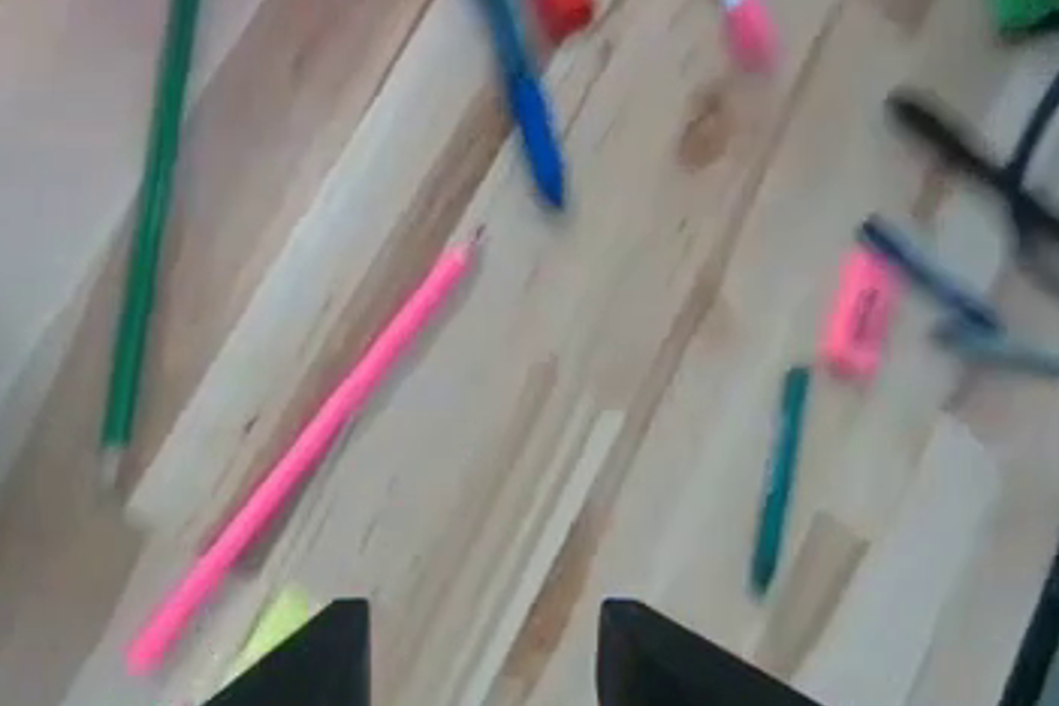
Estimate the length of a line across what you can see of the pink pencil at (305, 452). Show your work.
Actual span: about 17.1 cm
Endpoints: (134, 667), (473, 243)
Span in the image = sqrt((473 - 134)^2 + (667 - 243)^2) = 543 px
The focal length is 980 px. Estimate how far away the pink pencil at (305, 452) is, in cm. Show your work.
Distance = focal length * actual span / span in the image = 980 * 17.1 / 543 = 30.9 cm
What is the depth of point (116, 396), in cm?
27.8
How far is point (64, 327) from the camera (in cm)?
27.5
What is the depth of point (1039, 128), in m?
0.428
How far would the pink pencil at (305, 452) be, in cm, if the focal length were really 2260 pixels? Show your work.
Distance = focal length * actual span / span in the image = 2260 * 17.1 / 543 = 71.2 cm
